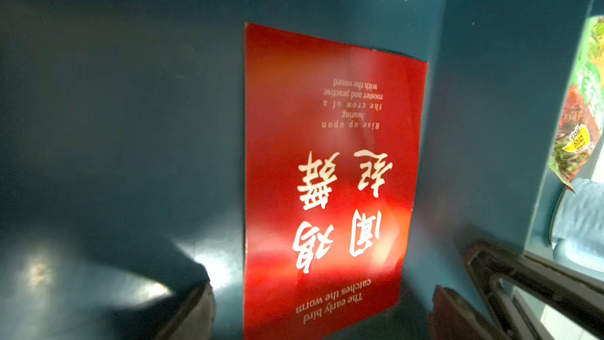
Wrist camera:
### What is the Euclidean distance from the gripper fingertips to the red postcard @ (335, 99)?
Looks like 76 millimeters.

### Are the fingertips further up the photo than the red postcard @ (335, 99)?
No.

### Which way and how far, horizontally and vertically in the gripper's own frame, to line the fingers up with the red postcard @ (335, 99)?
You'd move 5 millimeters to the right and 63 millimeters up.

